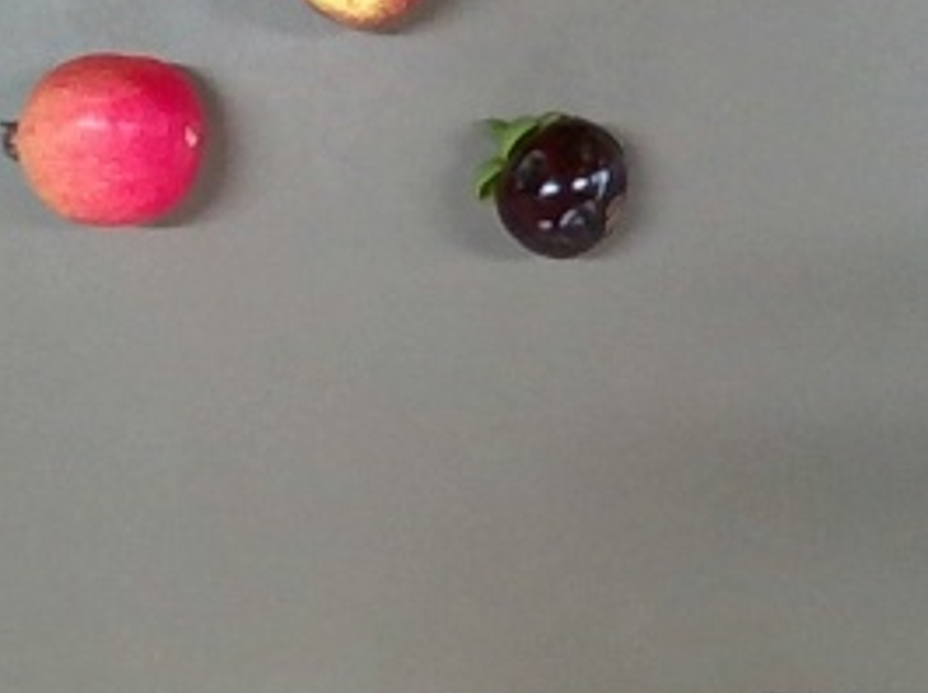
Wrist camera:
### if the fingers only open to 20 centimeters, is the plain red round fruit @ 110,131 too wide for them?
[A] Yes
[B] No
B

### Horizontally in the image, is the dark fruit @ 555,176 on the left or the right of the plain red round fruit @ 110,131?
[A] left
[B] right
B

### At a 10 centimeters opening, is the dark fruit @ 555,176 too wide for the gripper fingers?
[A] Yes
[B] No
B

